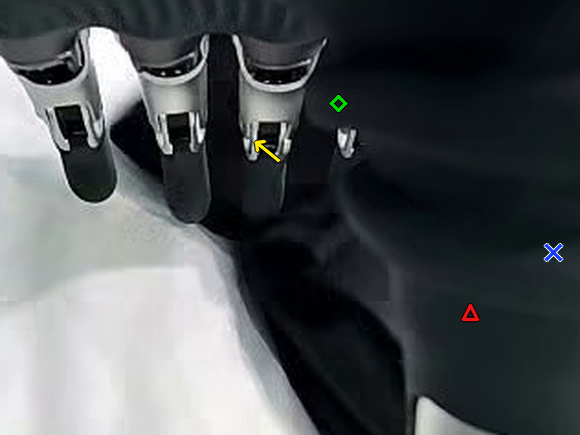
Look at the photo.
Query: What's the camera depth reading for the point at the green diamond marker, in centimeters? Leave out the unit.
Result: 6.7
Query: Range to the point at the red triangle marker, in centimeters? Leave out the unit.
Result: 6.5
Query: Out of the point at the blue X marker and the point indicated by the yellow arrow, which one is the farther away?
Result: point indicated by the yellow arrow
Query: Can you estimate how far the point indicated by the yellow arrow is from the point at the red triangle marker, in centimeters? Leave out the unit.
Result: 11.9
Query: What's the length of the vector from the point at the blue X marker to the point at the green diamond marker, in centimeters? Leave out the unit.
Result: 2.7
